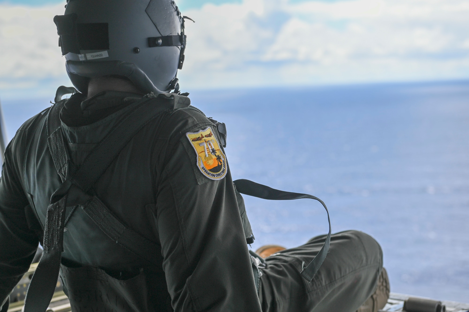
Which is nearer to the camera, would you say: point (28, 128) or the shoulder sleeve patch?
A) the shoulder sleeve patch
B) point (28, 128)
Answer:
A
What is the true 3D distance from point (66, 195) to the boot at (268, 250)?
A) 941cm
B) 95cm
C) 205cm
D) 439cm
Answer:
B
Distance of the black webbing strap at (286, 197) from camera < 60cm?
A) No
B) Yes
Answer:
A
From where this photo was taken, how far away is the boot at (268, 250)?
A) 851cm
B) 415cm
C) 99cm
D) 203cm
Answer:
D
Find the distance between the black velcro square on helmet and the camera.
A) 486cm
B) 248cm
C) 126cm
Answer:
C
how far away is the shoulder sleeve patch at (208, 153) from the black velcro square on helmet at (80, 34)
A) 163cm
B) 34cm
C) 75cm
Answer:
B
